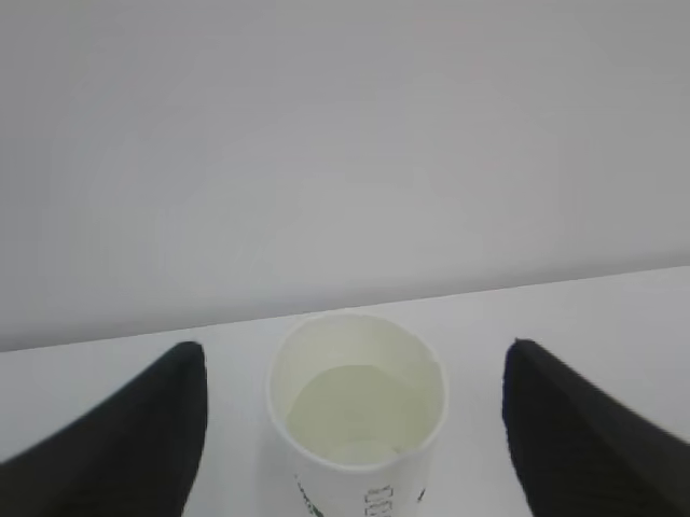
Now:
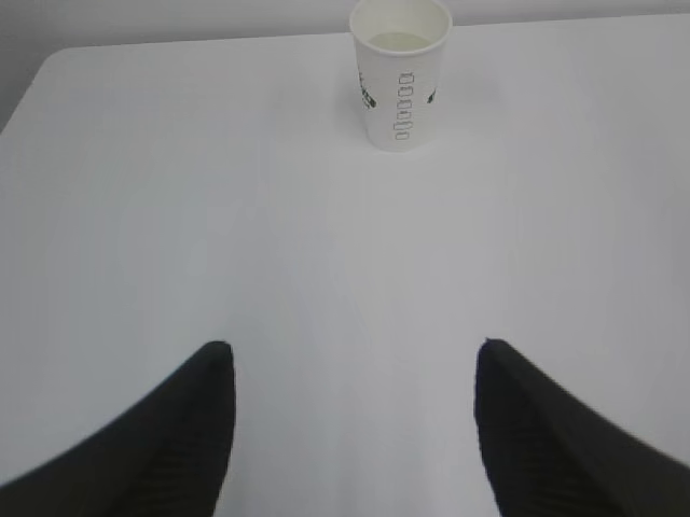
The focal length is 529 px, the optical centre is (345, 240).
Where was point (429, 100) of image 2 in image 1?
[418, 500]
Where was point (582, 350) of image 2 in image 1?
out of view
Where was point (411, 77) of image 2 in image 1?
[387, 491]
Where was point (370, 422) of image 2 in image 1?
out of view
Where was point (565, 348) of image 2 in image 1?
out of view
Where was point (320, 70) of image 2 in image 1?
[233, 392]
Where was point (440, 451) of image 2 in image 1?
out of view
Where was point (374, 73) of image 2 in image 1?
[316, 485]
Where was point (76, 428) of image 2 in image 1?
out of view
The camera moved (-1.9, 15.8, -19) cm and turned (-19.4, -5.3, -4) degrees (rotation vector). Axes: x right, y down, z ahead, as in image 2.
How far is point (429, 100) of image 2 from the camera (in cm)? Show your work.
Match in image 1: (418, 500)
Lens distortion: small
Without the rotation = (418, 500) rotated by (19.4, 5.3, 4) degrees = (448, 311)
Shift in y = 311 - 100 = 211 px
Pixels from centre = 311 - 240 = 71 px
Depth = (focal length · move down - pixels from centre · move ahead) / shift = (529 · 15.8 - 71 · (-19)) / 211 = (8358.2 - (-1349)) / 211 = 9707.2 / 211 = 46.0 cm
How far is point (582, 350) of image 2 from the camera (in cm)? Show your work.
Match in image 1: out of view, so can't triangulate
Estimated depth ≈ 36.3 cm
